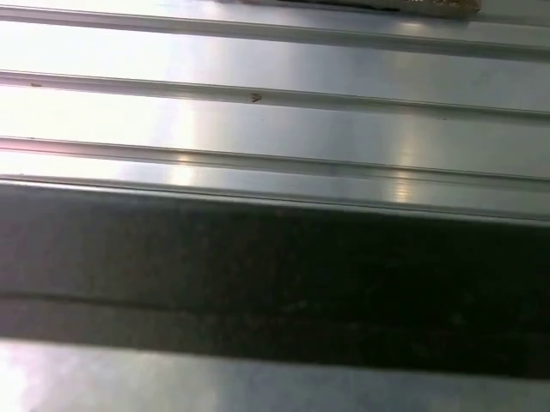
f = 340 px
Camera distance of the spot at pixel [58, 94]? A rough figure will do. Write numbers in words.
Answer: Twenty centimetres
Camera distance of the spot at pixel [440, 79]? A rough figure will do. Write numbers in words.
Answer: Twenty centimetres
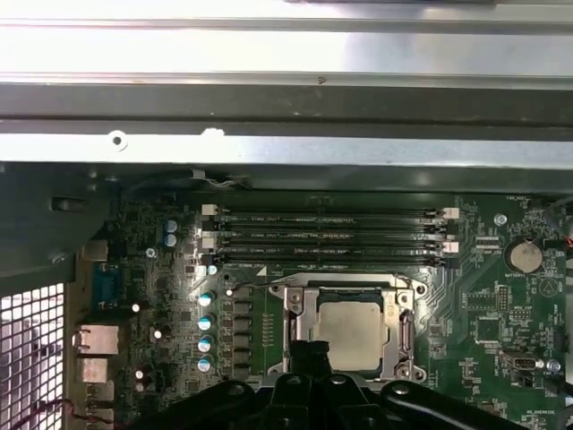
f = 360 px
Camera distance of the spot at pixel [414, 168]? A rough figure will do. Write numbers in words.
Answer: Nine centimetres
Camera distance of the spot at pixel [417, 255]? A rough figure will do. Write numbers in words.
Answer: Twenty-three centimetres
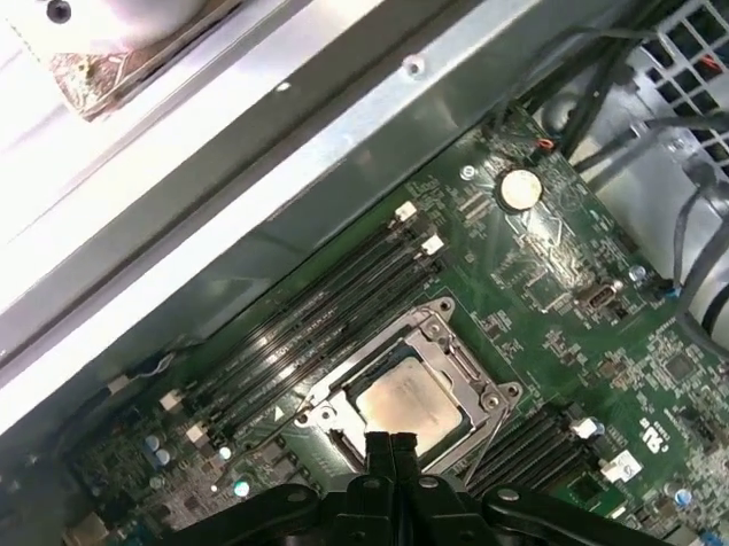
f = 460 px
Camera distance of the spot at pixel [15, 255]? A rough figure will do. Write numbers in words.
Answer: Twenty-six centimetres
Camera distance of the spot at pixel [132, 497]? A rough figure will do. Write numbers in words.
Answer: Twenty-four centimetres
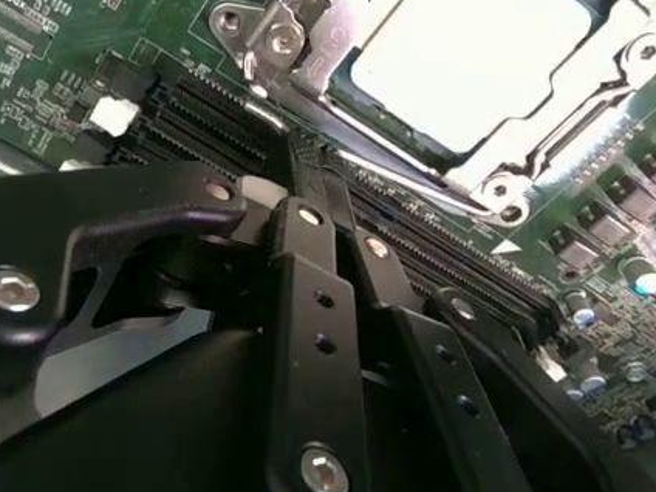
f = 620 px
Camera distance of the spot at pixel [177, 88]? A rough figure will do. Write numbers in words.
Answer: Fifteen centimetres
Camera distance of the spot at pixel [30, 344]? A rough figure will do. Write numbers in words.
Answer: Six centimetres
